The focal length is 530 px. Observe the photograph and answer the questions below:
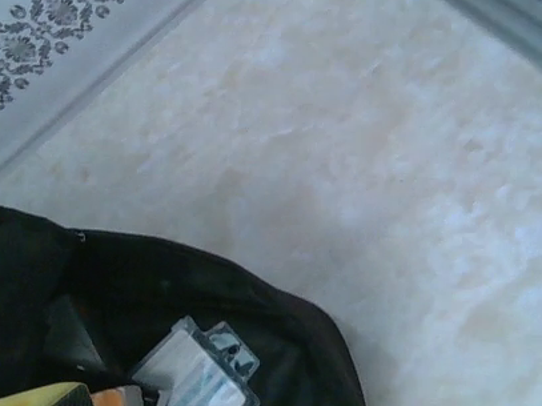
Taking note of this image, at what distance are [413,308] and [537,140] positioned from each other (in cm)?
15.5

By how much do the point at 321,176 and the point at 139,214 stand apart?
18.5cm

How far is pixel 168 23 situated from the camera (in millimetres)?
604

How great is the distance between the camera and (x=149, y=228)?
50.0 cm

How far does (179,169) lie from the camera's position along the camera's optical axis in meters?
0.513

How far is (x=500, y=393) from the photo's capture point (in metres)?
0.319

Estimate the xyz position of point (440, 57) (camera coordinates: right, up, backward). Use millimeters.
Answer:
(143, 123, -434)

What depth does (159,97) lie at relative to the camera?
564 millimetres

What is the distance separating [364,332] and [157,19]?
17.28 inches

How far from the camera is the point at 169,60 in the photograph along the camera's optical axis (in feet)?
1.903

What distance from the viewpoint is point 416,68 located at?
0.441m

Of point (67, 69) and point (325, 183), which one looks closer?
point (325, 183)

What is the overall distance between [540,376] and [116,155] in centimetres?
43.9

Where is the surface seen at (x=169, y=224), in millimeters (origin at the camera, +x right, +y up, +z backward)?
(-92, -20, -492)

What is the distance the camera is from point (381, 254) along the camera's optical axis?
0.390 m

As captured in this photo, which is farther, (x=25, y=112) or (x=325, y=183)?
(x=25, y=112)

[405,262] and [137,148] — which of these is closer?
[405,262]

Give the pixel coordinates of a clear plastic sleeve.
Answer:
[197,400]
